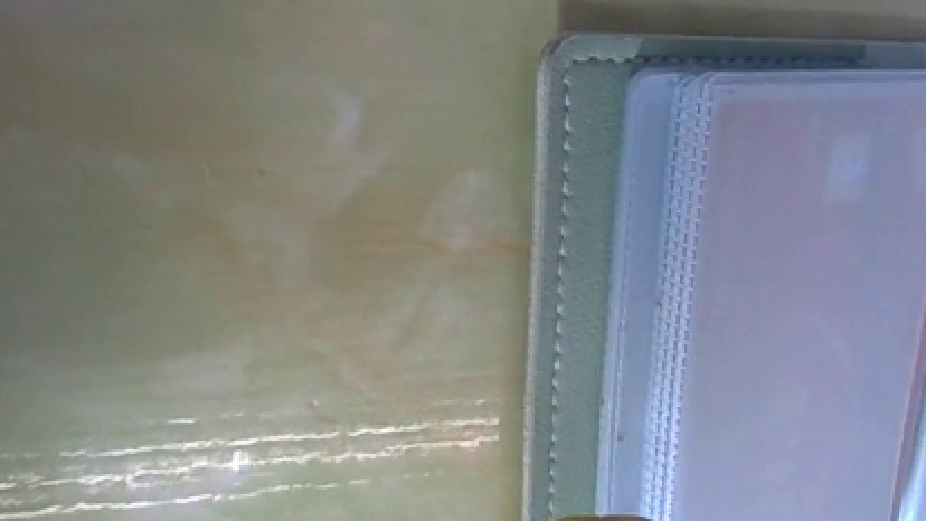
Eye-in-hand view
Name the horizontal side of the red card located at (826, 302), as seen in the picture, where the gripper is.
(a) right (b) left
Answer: (b) left
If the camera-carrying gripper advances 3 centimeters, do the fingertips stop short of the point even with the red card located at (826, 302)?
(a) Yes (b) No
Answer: (a) Yes
